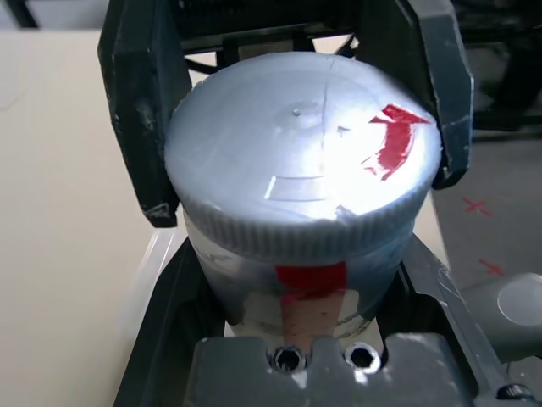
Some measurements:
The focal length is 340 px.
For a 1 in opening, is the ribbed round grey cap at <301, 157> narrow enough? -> No.
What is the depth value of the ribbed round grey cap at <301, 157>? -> Approx. 2.5 in.
